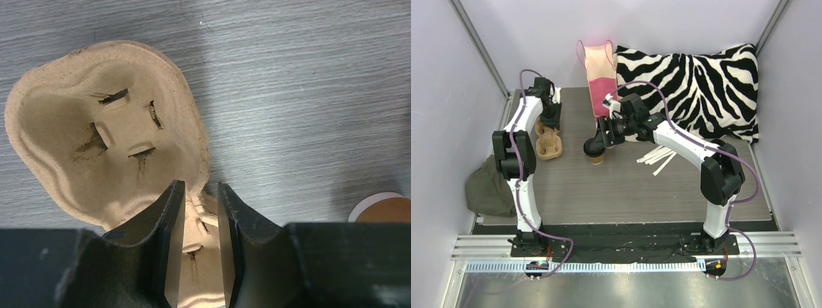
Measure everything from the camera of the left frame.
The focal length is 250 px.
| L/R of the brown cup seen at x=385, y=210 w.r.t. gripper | right |
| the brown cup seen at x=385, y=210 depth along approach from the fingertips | 0.021 metres |
